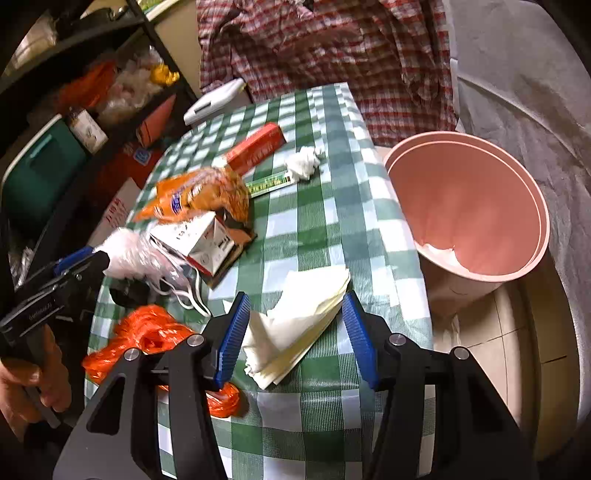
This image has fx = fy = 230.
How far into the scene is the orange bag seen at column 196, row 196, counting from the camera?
Its depth is about 18.8 centimeters.

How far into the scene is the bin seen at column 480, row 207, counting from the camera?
Its depth is about 30.6 centimeters.

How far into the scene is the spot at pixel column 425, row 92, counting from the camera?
Its depth is about 39.9 centimeters.

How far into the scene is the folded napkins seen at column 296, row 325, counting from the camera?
Its depth is about 12.5 centimeters.

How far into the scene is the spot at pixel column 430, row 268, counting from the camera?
Its depth is about 19.7 centimeters.

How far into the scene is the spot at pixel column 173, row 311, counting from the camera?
Its depth is about 21.0 centimeters.

